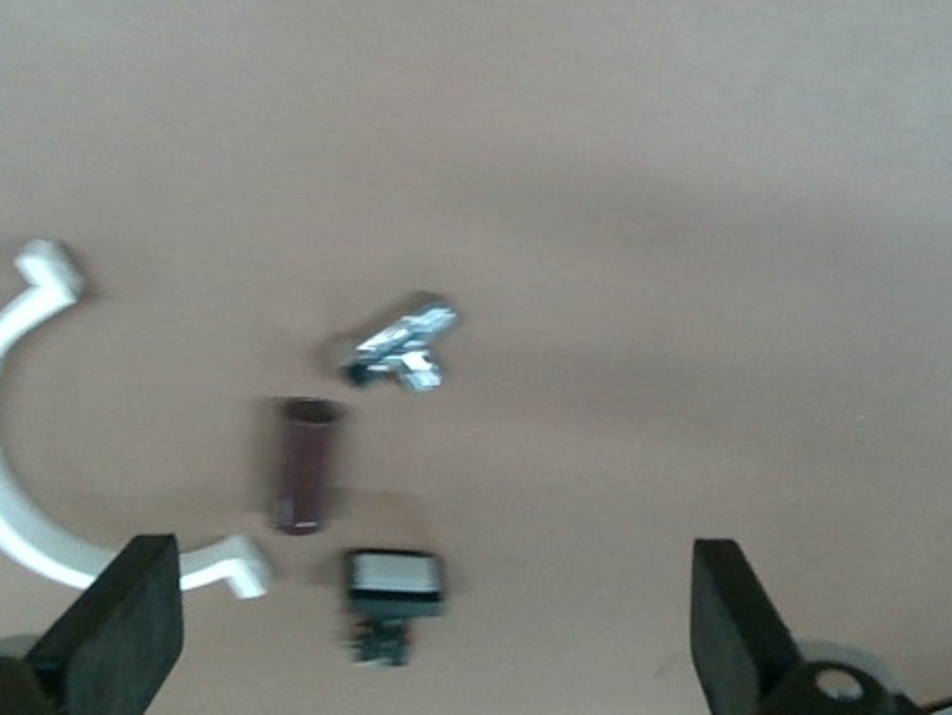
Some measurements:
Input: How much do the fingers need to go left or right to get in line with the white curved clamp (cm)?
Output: left by 21.6
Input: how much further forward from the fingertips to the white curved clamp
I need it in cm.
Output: 23.7
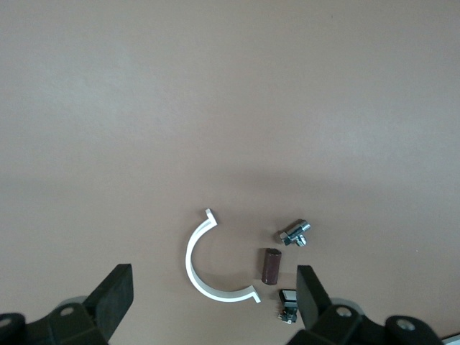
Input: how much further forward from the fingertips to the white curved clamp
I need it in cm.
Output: 33.3
